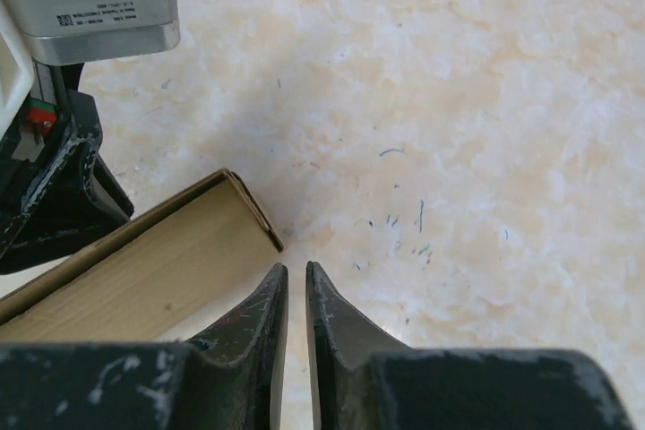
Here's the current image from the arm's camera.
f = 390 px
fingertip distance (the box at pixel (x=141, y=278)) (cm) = 9.6
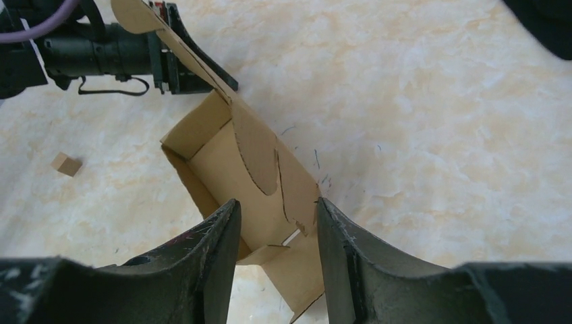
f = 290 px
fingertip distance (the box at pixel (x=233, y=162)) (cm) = 21.6
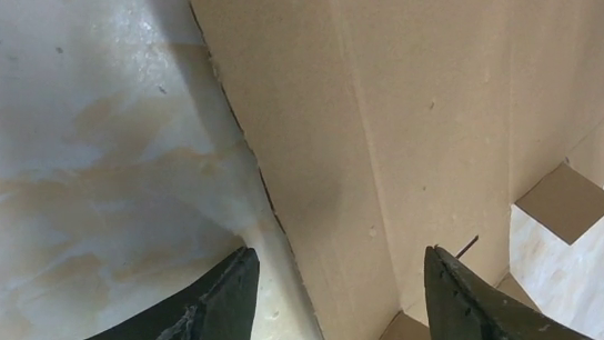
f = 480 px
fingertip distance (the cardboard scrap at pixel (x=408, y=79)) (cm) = 6.7
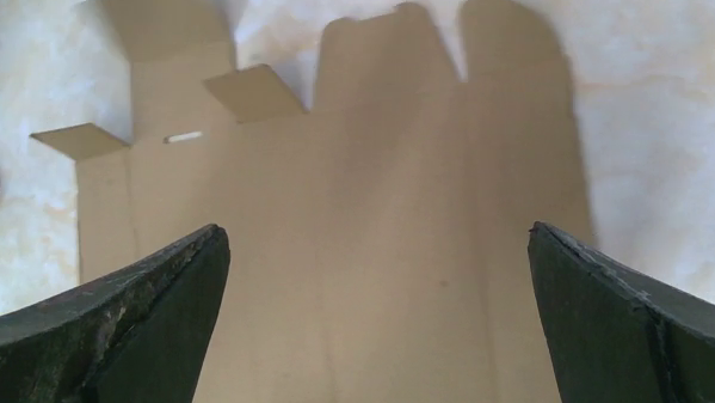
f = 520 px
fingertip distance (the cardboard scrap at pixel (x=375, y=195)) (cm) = 12.5
